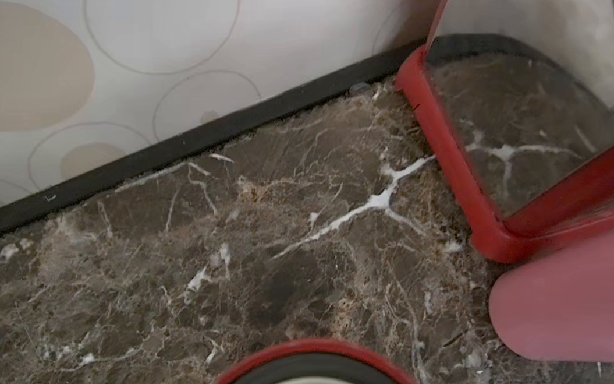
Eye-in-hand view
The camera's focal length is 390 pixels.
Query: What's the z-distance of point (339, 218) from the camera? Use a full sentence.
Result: The z-distance from the camera to point (339, 218) is 12.7 in.
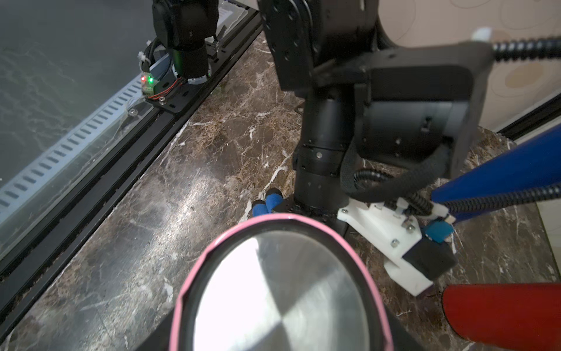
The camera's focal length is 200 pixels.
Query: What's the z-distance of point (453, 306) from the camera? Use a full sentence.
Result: The z-distance from the camera to point (453, 306) is 10.7 in.
